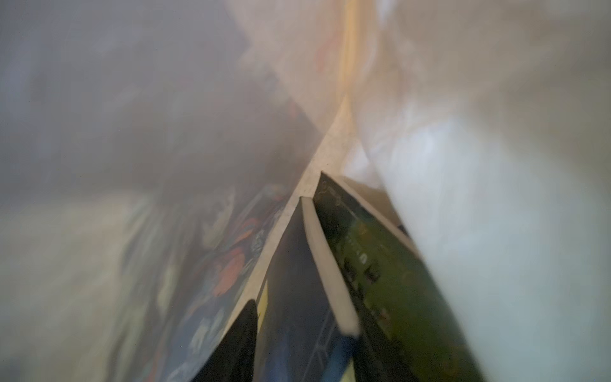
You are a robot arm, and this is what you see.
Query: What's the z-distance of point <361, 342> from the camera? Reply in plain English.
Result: I'd say 0.071 meters.
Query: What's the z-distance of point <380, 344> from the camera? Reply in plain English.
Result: I'd say 0.069 meters.
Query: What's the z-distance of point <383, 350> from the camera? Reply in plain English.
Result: I'd say 0.067 meters.
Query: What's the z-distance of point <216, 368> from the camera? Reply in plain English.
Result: I'd say 0.061 meters.
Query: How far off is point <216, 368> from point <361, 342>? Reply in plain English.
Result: Approximately 0.045 meters.
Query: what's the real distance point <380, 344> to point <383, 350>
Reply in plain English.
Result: Close to 0.002 meters.
